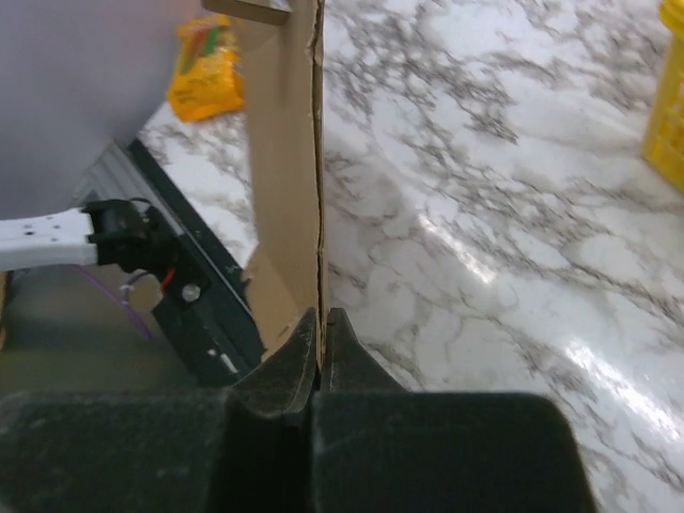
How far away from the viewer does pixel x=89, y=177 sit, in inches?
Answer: 31.9 inches
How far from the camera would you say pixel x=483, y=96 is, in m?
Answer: 0.549 meters
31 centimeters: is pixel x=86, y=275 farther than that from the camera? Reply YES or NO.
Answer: YES
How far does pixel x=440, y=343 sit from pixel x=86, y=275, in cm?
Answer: 63.7 centimeters
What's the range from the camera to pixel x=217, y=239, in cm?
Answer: 66.1 centimeters
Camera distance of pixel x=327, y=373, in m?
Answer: 0.086 meters
